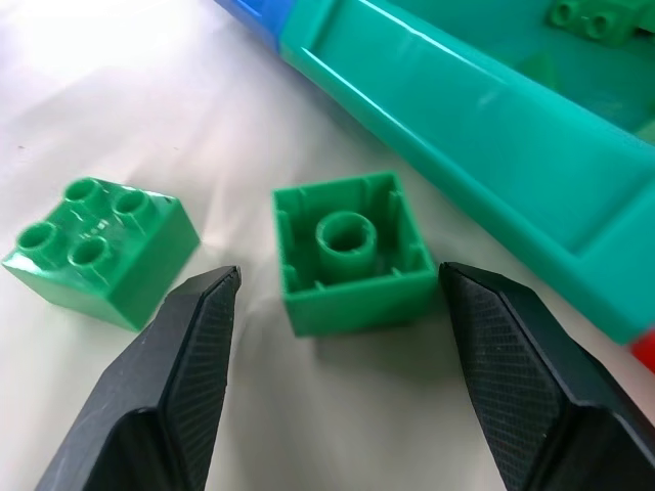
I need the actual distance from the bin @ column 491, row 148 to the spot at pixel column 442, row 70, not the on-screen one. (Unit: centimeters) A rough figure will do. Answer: 2 cm
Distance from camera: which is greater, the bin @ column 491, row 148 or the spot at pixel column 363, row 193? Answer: the spot at pixel column 363, row 193
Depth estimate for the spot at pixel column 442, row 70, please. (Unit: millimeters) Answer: 77 mm
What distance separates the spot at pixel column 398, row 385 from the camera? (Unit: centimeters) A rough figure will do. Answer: 9 cm
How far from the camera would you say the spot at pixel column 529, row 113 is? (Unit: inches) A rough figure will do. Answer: 3 in
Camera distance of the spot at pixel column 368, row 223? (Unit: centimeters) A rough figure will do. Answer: 9 cm
